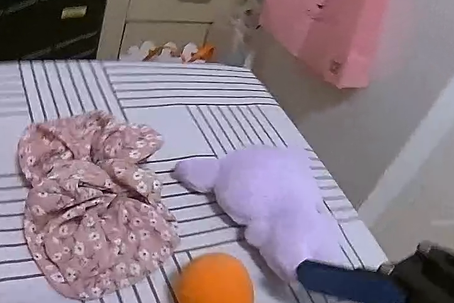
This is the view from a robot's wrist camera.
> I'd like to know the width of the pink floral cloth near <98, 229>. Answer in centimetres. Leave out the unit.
7.7
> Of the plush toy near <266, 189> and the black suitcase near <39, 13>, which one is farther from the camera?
black suitcase
